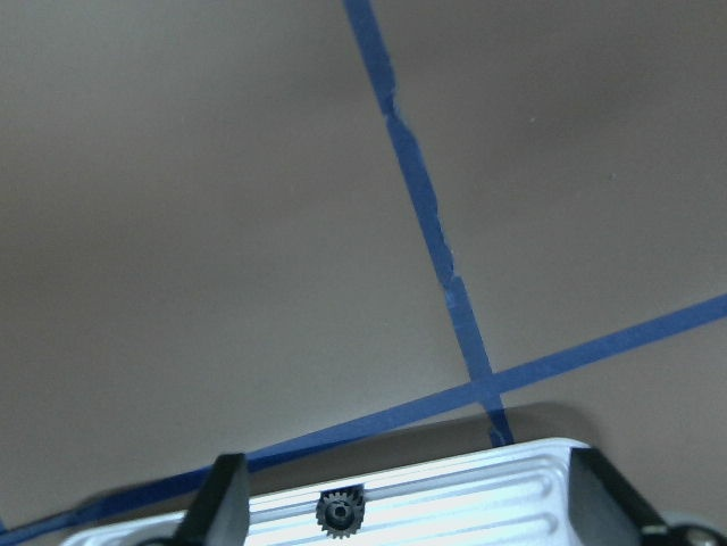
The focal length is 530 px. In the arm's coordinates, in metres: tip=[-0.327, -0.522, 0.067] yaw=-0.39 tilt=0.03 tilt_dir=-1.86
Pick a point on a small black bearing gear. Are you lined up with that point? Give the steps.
Small black bearing gear: at (339, 511)
Where the gripper would land: (392, 378)
Offset right in the picture ≈ -0.025 m
Offset up in the picture ≈ -0.057 m
Picture right, in the arm's axes = (cos(yaw), sin(yaw)) = (cos(-0.39), sin(-0.39)) = (0.925, -0.380)
Picture up, in the arm's axes = (-sin(yaw), cos(yaw)) = (0.380, 0.925)
Move = offset right · picture right + offset up · picture up = -0.025 · (0.925, -0.380) + (-0.057) · (0.380, 0.925) = (-0.045, -0.043) m
New position = tip + move = (-0.327, -0.522) + (-0.045, -0.043) = (-0.372, -0.565) m
Distance to move = √((-0.045)² + (-0.043)²) = 0.062 m
Lined up (within 0.02 m)? 0.062 ≥ 0.02, so no
